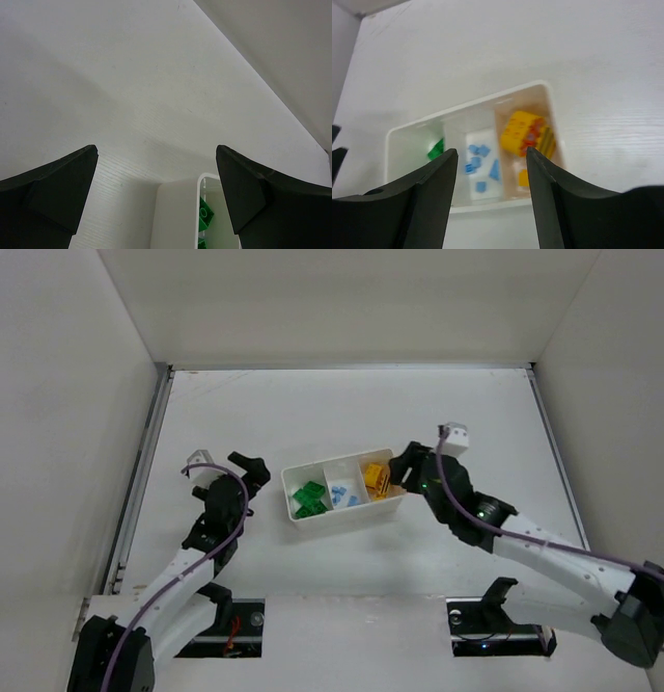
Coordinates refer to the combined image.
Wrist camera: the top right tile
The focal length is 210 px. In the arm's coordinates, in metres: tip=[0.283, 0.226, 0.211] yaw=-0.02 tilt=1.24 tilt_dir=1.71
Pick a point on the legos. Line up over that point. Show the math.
Legos: at (524, 135)
Where the gripper would land: (546, 174)
Offset right in the image ~ -0.010 m
Offset up in the image ~ 0.045 m
Image right, in the arm's axes = (cos(yaw), sin(yaw)) = (cos(-0.02), sin(-0.02)) = (1.000, -0.020)
Image up, in the arm's axes = (-sin(yaw), cos(yaw)) = (0.020, 1.000)
Move = offset right * image right + offset up * image up = -0.010 * (1.000, -0.020) + 0.045 * (0.020, 1.000) = (-0.009, 0.045) m
New position = tip + move = (0.283, 0.226) + (-0.009, 0.045) = (0.274, 0.271) m
Length of the move = sqrt((-0.009)**2 + 0.045**2) = 0.046 m
Lined up before moving (within 0.02 m)? 0.046 >= 0.02, so no
